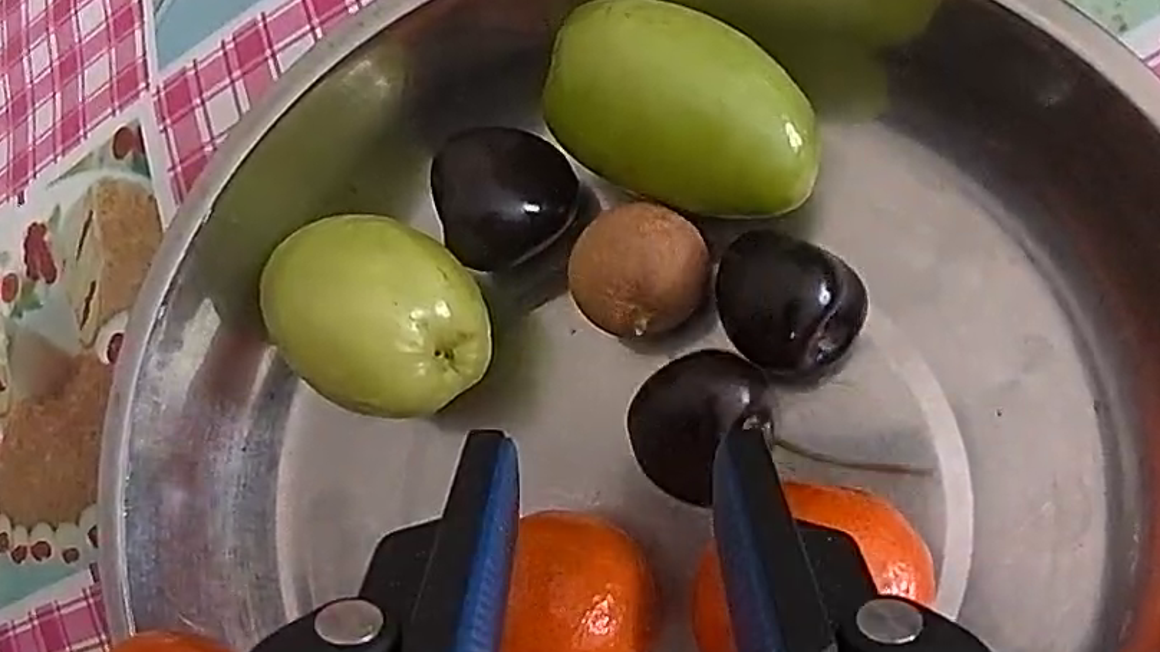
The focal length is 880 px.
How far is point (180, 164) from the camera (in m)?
0.215
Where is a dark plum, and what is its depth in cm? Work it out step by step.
Position in the image: (791, 305)
Endpoints: (717, 271), (855, 339)
Size in the image = √((855 − 717)² + (339 − 271)²) = 154 px
True size ≈ 2.7 cm
Depth = focal length × true size / size in the image = 880 × 2.7 / 154 = 15.4 cm
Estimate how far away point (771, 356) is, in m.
0.148
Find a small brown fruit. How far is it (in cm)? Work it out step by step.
Position in the image: (639, 264)
Endpoints: (574, 302), (702, 238)
Size in the image = √((702 − 574)² + (302 − 238)²) = 143 px
True size ≈ 2.6 cm
Depth = focal length × true size / size in the image = 880 × 2.6 / 143 = 16.0 cm
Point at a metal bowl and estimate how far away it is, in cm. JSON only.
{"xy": [1078, 382], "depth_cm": 14.6}
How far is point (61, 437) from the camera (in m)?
0.204
